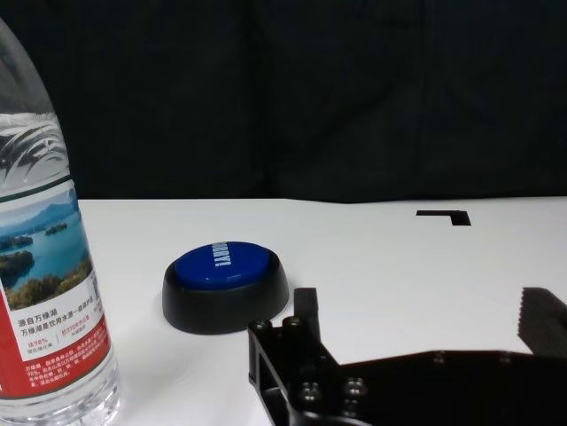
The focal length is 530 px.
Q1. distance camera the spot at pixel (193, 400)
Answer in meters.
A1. 0.280 m

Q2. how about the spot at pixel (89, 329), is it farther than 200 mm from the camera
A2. yes

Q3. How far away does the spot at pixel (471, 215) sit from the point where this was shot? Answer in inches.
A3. 20.1 in

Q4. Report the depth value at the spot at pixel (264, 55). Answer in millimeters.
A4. 546 mm

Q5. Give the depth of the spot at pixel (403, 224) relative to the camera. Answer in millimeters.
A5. 499 mm

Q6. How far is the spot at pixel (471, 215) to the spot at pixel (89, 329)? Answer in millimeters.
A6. 376 mm

